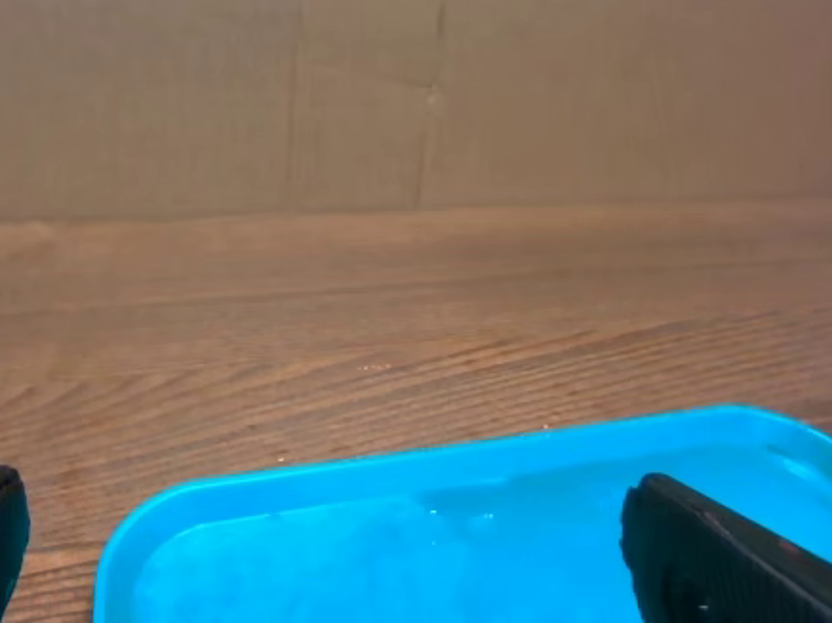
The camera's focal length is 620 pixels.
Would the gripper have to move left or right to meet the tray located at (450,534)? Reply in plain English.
To center on the tray, the arm must translate right.

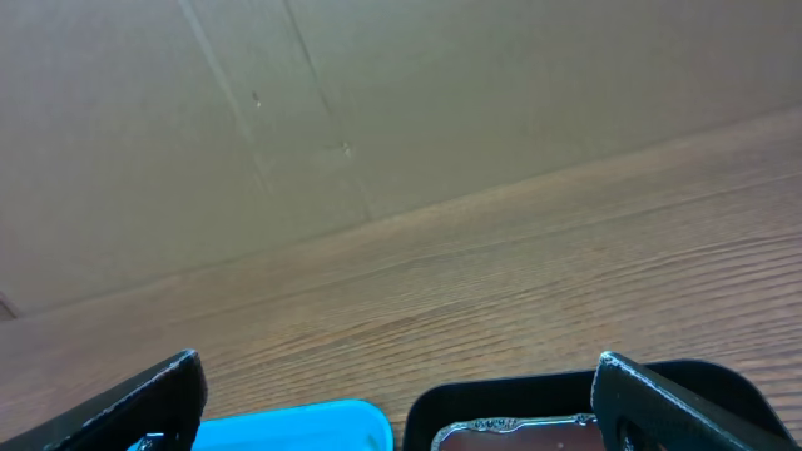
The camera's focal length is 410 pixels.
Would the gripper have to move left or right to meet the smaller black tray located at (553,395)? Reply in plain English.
To center on the smaller black tray, the arm must translate right.

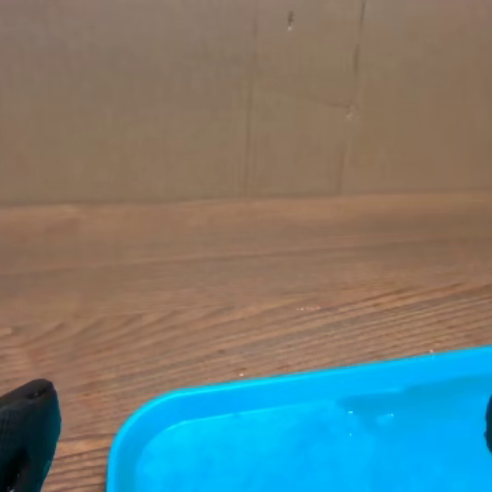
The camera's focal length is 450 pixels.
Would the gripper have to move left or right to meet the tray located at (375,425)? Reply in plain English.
To center on the tray, the arm must translate right.

